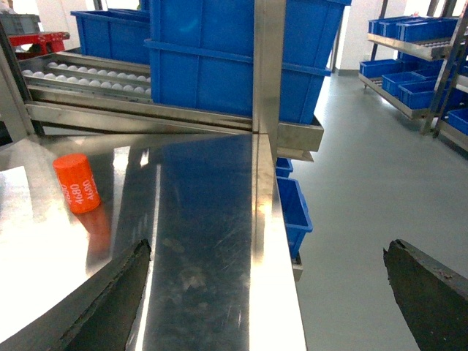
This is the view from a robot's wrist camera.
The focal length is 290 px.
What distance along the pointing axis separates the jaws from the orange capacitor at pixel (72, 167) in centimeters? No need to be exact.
approximately 29 cm
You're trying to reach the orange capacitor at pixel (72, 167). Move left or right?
left
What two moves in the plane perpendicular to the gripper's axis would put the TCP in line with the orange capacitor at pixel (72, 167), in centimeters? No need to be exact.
left: 26 cm, down: 12 cm
